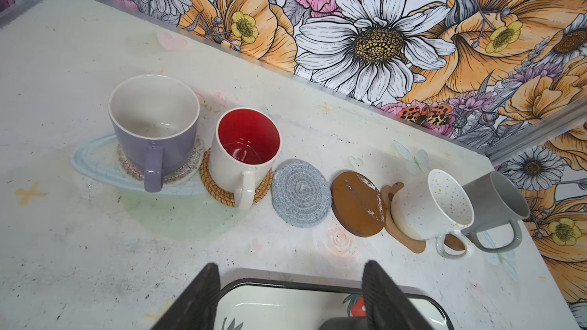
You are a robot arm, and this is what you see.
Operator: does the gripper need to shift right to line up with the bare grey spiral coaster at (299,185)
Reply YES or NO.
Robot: YES.
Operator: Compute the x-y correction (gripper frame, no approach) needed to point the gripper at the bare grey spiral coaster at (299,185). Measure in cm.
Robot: It's 1.5 centimeters to the right and 13.7 centimeters down.
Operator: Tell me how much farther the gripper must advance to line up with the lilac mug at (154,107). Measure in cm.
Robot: Looks like 23.1 centimeters.
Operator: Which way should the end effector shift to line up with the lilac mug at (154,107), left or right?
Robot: Confirmed: left.
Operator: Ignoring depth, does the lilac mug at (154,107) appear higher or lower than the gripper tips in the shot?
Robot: The lilac mug at (154,107) is higher in the shot.
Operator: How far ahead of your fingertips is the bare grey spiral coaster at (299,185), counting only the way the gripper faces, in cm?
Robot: About 24.8 centimeters along the axis.
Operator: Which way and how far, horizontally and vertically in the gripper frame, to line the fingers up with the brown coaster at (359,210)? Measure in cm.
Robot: Aligning the claw with the brown coaster at (359,210) in the gripper frame takes 11.7 centimeters to the right and 18.1 centimeters down.
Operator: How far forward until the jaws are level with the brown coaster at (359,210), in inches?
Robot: That'd be 9.5 inches.
